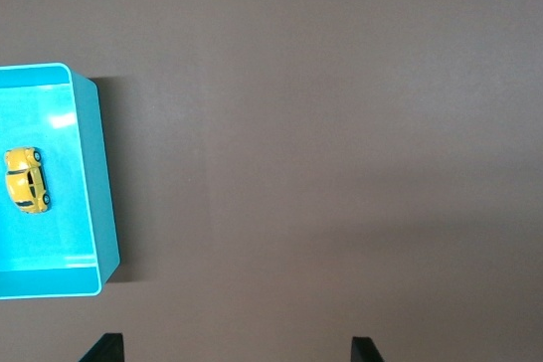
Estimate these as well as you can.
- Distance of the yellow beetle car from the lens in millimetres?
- 592 millimetres
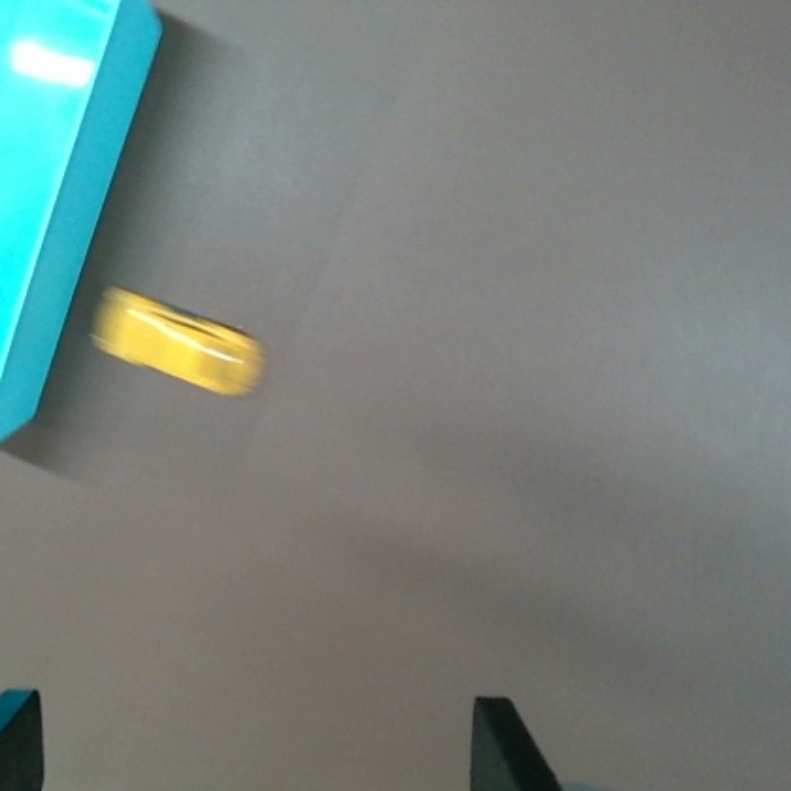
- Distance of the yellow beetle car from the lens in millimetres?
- 534 millimetres
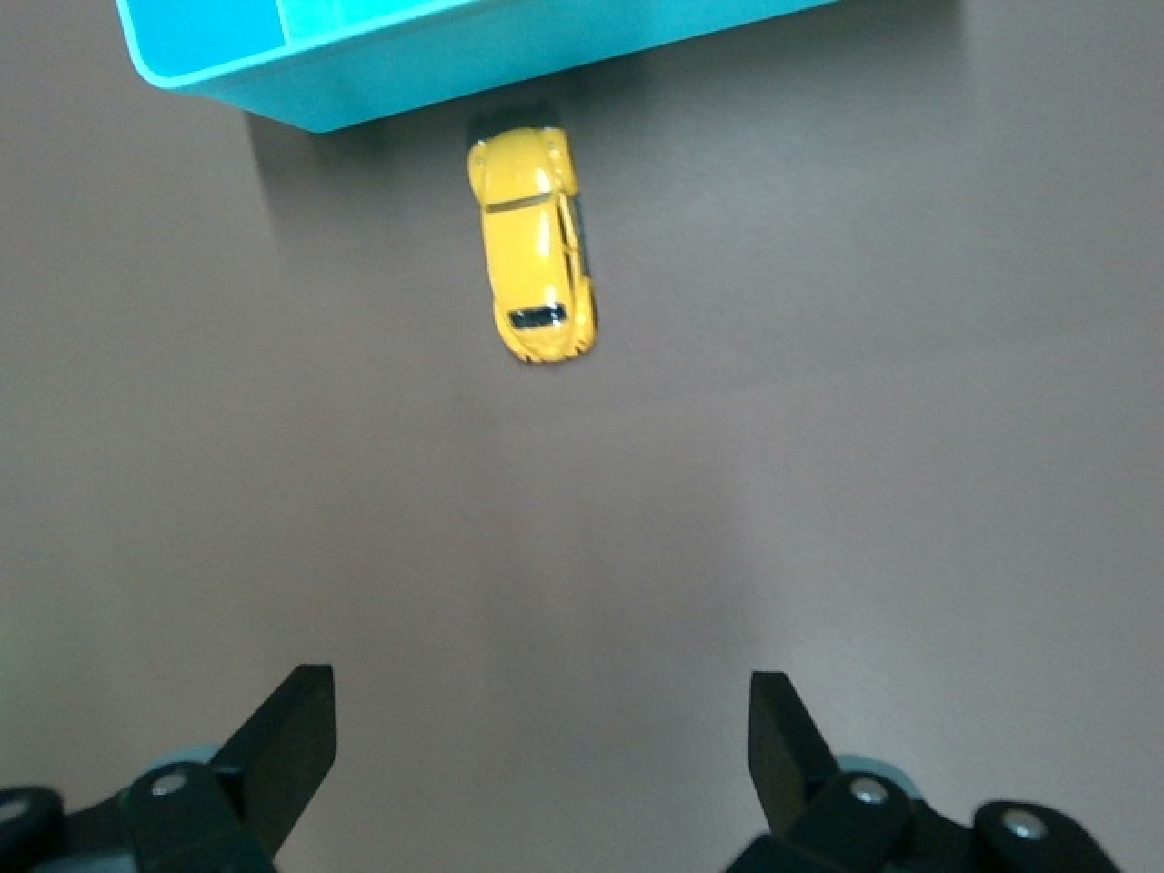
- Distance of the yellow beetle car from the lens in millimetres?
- 320 millimetres
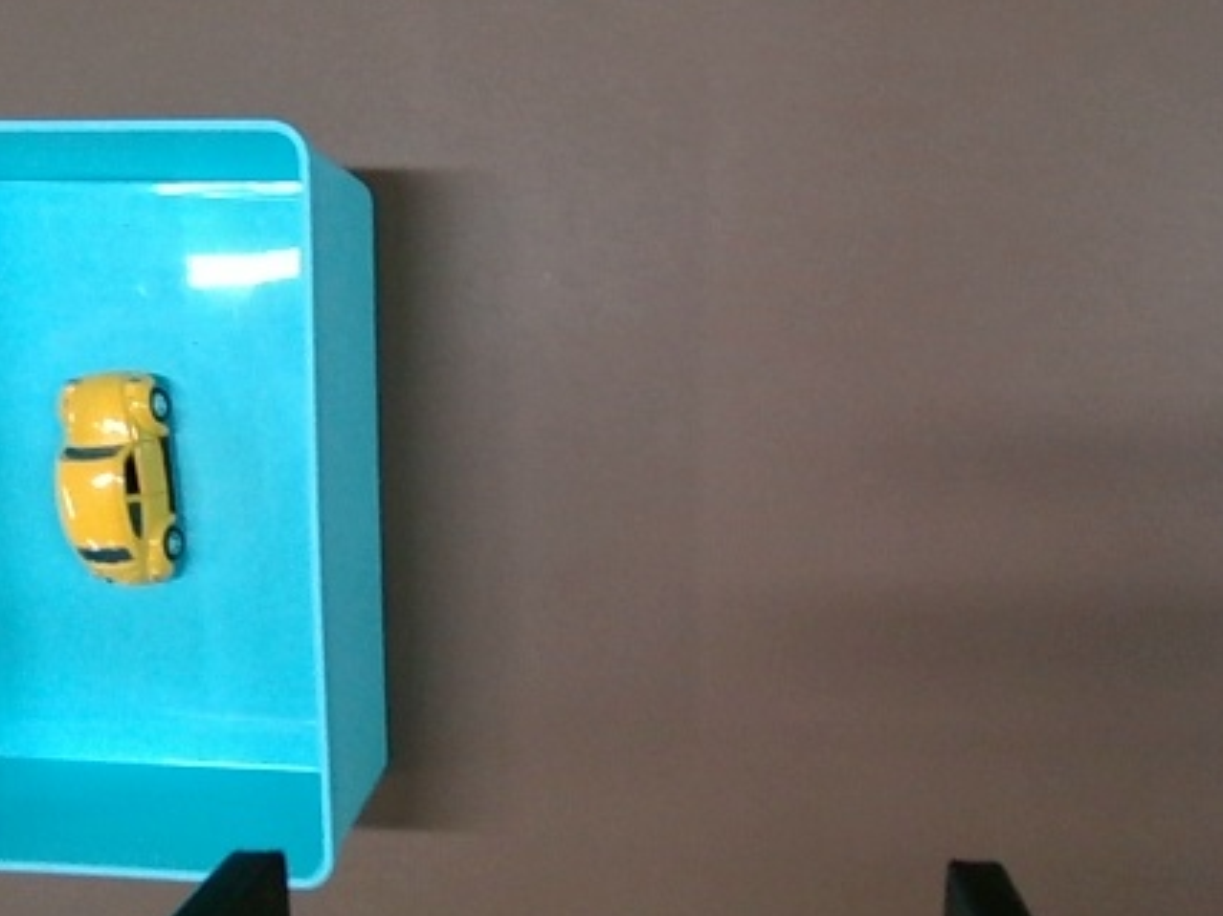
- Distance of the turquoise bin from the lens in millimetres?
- 587 millimetres
